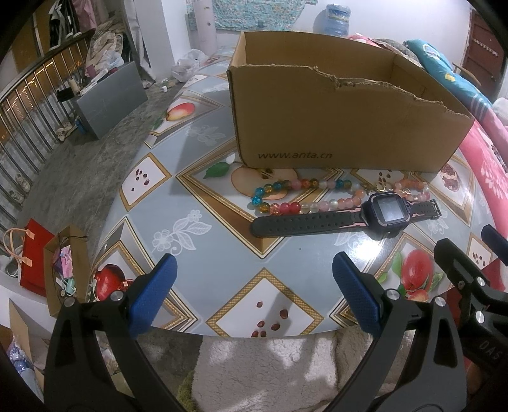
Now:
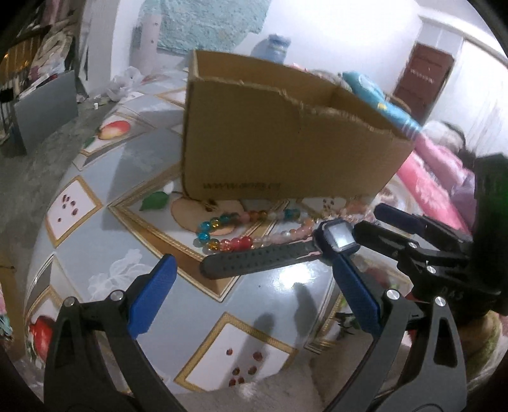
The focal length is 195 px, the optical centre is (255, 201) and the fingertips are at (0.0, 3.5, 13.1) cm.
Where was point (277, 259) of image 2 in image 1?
[321, 225]
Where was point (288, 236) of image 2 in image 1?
[336, 205]
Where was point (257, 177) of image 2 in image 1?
[308, 148]
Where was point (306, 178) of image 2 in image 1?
[357, 150]
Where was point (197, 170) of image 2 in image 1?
[251, 143]
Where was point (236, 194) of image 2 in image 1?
[290, 163]
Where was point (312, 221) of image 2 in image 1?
[363, 193]
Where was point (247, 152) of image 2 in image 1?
[296, 124]
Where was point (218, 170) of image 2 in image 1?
[271, 141]
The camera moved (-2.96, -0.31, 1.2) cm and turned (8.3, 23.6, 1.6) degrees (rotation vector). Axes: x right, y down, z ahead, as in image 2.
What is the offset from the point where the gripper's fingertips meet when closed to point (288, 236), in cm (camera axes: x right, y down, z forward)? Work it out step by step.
In image 1: (336, 205)
Lens distortion: too large to triangulate
Estimated depth ≈ 17.8 cm
Right of the camera = (x - centre x) · depth / focal length = (288 - 255) · 17.8 / 195 = 3.0 cm
Down from the camera = (y - centre y) · depth / focal length = (236 - 201) · 17.8 / 195 = 3.2 cm
Offset = (right, down, depth) - fingertips = (3.0, 3.2, 17.8) - (0.0, 3.5, 13.1) = (3.0, -0.3, 4.7) cm
If I closed now, would that point be between the fingertips? no
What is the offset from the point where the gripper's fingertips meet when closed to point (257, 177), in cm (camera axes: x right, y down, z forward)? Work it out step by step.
In image 1: (308, 148)
Lens distortion: small
Corrected for the turn = (308, 148) rotated by (-8.3, -23.6, -1.6) degrees = (225, 178)
Parallax in x = 225 - 257 = -32 px
Pixels from centre = 225 - 255 = -30 px
Depth = (focal length · move right - pixels from centre · move ahead) / parallax = (195 · (-2.96) - (-30) · 1.2) / (-32) = (-577.2 - (-36)) / (-32) = -541.2 / (-32) = 16.9 cm
Right of the camera = (x - centre x) · depth / focal length = (257 - 255) · 16.9 / 195 = 0.2 cm
Down from the camera = (y - centre y) · depth / focal length = (177 - 201) · 16.9 / 195 = -2.1 cm
Offset = (right, down, depth) - fingertips = (0.2, -2.1, 16.9) - (0.0, 3.5, 13.1) = (0.2, -5.6, 3.8) cm
If I closed now, would that point be between the fingertips? no
